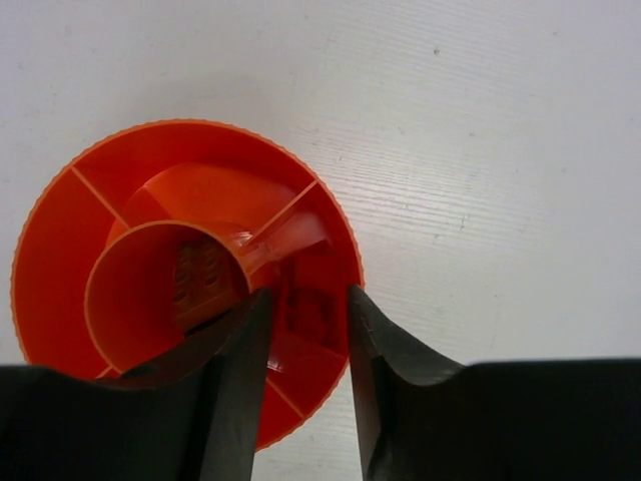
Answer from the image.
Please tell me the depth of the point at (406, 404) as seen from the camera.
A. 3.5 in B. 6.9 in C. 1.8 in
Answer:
C
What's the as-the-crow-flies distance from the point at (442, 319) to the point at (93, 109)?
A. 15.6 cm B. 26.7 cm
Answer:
B
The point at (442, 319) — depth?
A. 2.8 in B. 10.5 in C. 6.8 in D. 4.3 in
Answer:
B
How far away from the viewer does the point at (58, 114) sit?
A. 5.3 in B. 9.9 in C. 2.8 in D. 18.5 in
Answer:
B
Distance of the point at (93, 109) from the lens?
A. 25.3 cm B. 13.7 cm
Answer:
A
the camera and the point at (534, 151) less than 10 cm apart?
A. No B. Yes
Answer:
A
